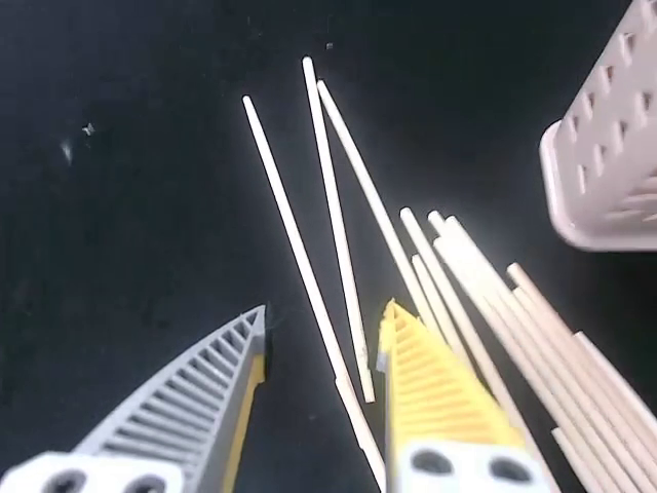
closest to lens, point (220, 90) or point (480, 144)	Point (480, 144)
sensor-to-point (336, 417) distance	20.8 cm
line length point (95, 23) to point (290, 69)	14.9 cm
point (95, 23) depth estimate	32.5 cm
